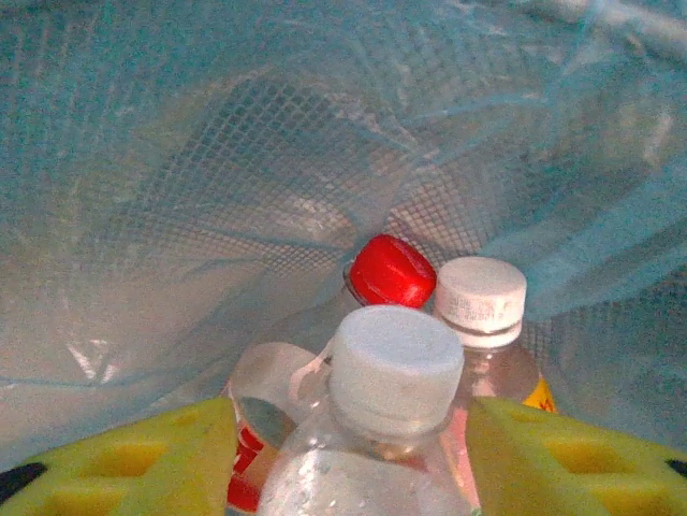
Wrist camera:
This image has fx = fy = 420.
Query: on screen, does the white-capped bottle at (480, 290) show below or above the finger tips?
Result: above
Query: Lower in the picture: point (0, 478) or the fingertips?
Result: point (0, 478)
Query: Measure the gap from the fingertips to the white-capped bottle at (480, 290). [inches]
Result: 2.6 in
